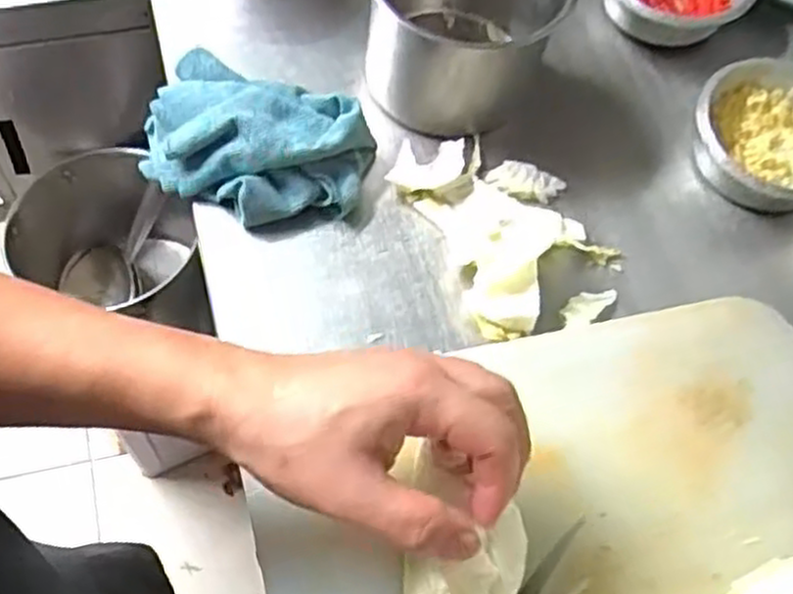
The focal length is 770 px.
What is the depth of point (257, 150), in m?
0.494
